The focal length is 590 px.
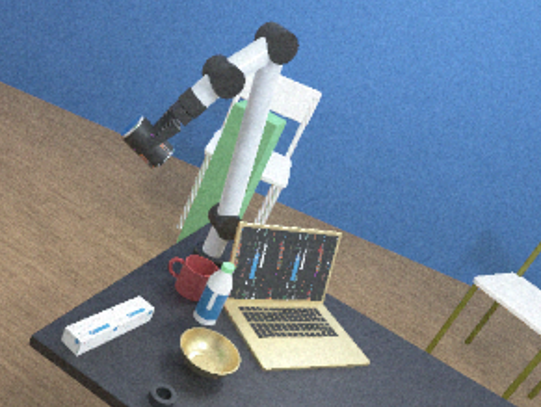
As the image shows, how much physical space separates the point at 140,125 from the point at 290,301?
2.095 feet

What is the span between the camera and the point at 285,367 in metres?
1.353

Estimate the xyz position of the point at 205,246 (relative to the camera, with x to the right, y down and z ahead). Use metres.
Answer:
(-0.180, 0.118, 1.602)

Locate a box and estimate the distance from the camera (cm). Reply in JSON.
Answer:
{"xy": [106, 326], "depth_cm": 116.4}

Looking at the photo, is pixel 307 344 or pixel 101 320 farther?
pixel 307 344

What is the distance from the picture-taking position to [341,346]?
1528 mm

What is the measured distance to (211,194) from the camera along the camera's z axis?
2.609 meters

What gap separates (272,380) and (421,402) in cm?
41.3

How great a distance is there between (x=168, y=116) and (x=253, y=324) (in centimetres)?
54.7

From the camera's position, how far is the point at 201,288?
56.34 inches

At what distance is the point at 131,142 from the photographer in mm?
1320

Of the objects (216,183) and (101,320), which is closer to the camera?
(101,320)

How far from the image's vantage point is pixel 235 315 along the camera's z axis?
1446 mm

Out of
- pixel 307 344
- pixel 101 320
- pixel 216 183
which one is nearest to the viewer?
pixel 101 320

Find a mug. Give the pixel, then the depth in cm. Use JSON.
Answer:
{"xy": [190, 281], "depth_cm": 142.1}

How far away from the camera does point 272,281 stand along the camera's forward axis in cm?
155.0

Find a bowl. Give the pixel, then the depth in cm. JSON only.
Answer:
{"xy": [209, 354], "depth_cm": 128.2}

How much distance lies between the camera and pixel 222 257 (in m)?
1.620

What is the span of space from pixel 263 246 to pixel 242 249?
0.062 meters

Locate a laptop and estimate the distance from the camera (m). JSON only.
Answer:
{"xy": [287, 298], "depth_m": 1.596}

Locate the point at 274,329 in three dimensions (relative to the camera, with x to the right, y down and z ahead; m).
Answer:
(0.007, 0.314, 1.461)
